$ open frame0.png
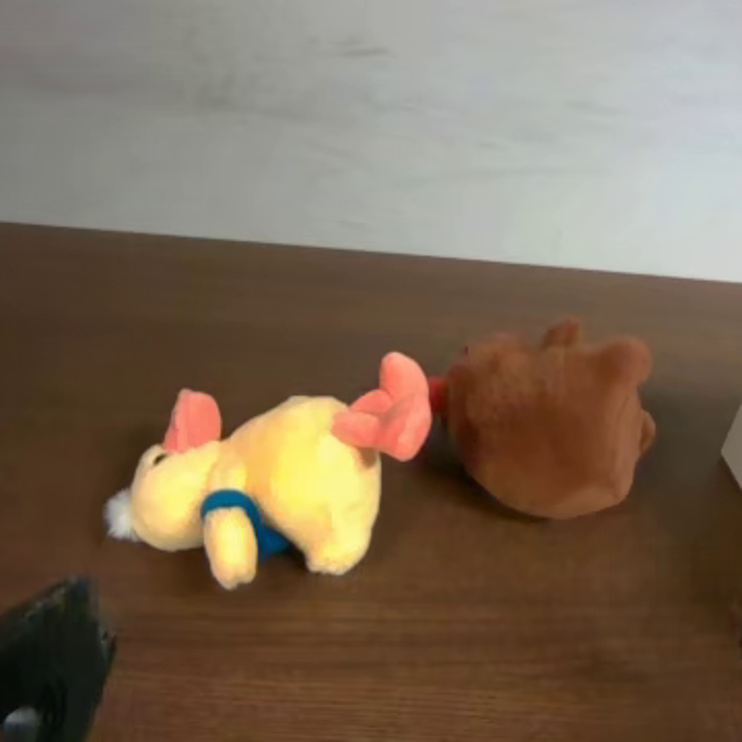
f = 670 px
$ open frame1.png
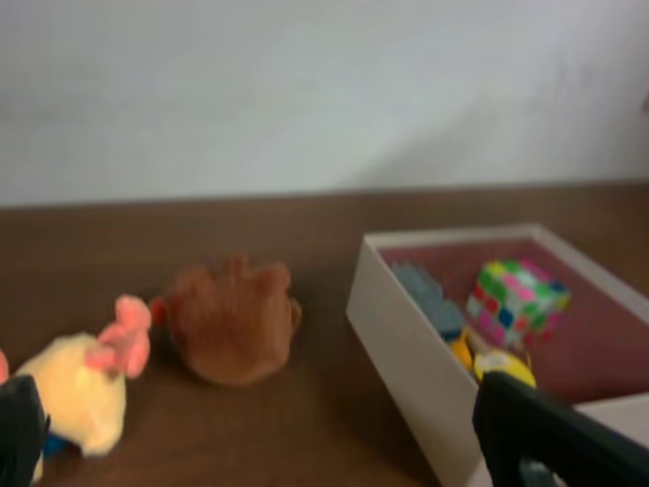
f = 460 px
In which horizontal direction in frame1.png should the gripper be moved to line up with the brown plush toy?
left
